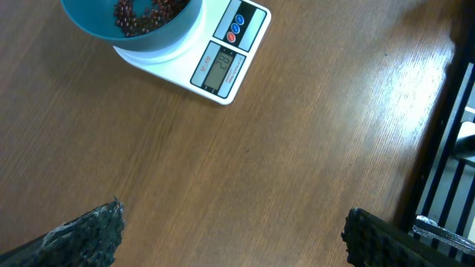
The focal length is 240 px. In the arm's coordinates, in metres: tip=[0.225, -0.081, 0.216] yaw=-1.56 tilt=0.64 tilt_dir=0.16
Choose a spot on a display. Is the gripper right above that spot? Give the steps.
Display: at (223, 61)
Where the gripper would land: (255, 189)
Error right in the image ≈ -0.042 m
Error up in the image ≈ 0.171 m
Image right, in the arm's axes = (cos(yaw), sin(yaw)) = (cos(-1.56), sin(-1.56)) = (0.011, -1.000)
Image up, in the arm's axes = (-sin(yaw), cos(yaw)) = (1.000, 0.011)
Move = error right × image right + error up × image up = -0.042 × (0.011, -1.000) + 0.171 × (1.000, 0.011) = (0.171, 0.044) m
New position = tip + move = (0.225, -0.081) + (0.171, 0.044) = (0.396, -0.037) m
Distance to move = √(0.171² + 0.044²) = 0.177 m
Lined up (within 0.02 m)? 0.177 ≥ 0.02, so no
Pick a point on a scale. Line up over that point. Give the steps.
Scale: at (203, 63)
Where the gripper would land: (255, 189)
Error right in the image ≈ -0.069 m
Error up in the image ≈ 0.169 m
Image right, in the arm's axes = (cos(yaw), sin(yaw)) = (cos(-1.56), sin(-1.56)) = (0.011, -1.000)
Image up, in the arm's axes = (-sin(yaw), cos(yaw)) = (1.000, 0.011)
Move = error right × image right + error up × image up = -0.069 × (0.011, -1.000) + 0.169 × (1.000, 0.011) = (0.168, 0.071) m
New position = tip + move = (0.225, -0.081) + (0.168, 0.071) = (0.393, -0.010) m
Distance to move = √(0.168² + 0.071²) = 0.182 m
Lined up already (within 0.02 m)? 0.182 ≥ 0.02, so no
